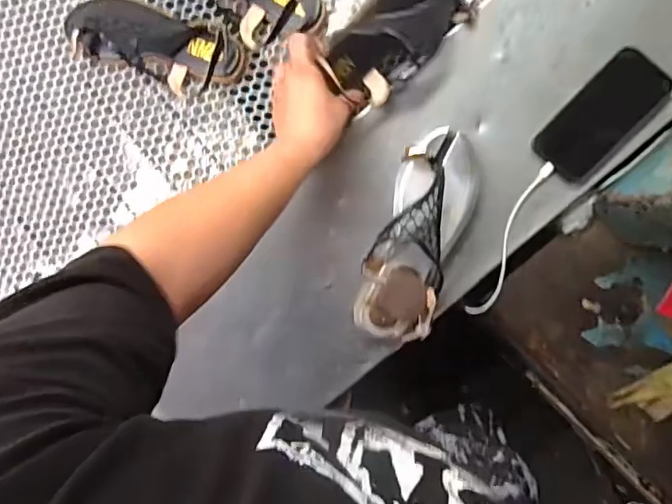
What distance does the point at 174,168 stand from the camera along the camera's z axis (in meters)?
0.669

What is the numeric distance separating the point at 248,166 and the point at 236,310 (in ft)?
0.705

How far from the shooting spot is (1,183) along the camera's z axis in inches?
27.00

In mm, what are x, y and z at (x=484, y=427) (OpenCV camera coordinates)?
(221, 265, 814)

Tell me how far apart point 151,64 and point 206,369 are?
40.3 centimetres

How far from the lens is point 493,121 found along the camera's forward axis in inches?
24.57

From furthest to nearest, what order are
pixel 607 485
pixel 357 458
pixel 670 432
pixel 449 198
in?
pixel 607 485
pixel 670 432
pixel 449 198
pixel 357 458

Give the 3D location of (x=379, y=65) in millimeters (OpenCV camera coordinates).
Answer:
(50, -226, 632)

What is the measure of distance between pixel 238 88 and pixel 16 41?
1.051ft

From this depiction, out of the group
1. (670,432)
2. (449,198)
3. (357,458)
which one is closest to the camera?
(357,458)

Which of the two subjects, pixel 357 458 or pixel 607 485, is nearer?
pixel 357 458

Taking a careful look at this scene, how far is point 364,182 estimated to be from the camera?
2.065 feet

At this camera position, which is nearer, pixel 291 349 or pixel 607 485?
pixel 291 349

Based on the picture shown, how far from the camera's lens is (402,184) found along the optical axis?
1.969 ft

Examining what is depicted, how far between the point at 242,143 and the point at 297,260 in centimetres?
16.7

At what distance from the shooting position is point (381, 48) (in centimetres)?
62.7

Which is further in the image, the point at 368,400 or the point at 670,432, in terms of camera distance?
the point at 368,400

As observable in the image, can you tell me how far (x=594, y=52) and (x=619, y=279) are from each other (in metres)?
0.267

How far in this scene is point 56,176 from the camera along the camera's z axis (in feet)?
2.235

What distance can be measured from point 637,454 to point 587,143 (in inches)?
15.96

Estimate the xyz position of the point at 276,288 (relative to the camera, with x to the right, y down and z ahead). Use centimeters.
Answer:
(-7.7, 4.5, 64.9)

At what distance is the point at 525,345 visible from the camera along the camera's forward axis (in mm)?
673

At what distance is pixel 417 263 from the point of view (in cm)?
60.7
